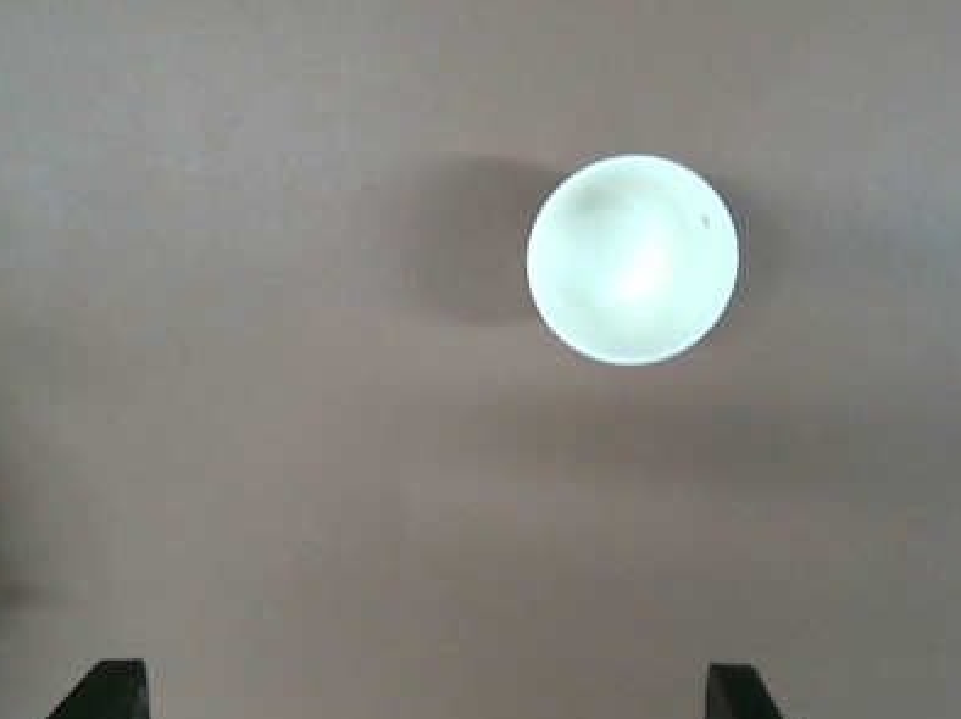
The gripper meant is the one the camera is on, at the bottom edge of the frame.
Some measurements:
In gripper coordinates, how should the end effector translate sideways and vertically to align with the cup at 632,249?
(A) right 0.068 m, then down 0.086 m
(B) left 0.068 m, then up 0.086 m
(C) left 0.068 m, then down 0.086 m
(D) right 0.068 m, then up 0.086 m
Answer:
D
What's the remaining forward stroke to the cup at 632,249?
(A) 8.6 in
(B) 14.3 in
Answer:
A
